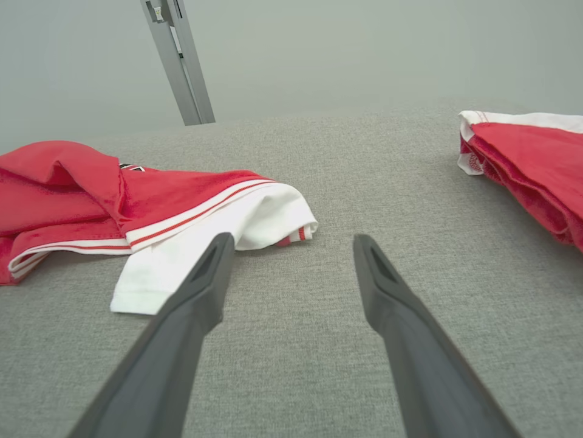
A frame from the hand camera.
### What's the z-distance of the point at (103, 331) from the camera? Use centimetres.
Around 17.6 centimetres.

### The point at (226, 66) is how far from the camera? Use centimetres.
Around 63.8 centimetres.

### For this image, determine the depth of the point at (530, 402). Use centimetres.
Around 13.3 centimetres.

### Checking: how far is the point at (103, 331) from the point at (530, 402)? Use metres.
Around 0.225 metres.

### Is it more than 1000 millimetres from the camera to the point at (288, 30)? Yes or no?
No.

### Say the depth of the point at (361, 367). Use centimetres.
Around 15.1 centimetres.

